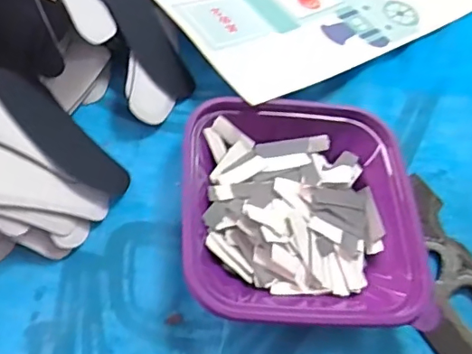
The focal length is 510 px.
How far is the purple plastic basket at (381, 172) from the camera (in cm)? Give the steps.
Edges: (182, 219), (420, 219)
Real size ≈ 19.0 cm
Apparent size = 420 - 182 = 238 px
Depth = focal length * real size / apparent size = 510 * 19.0 / 238 = 40.7 cm
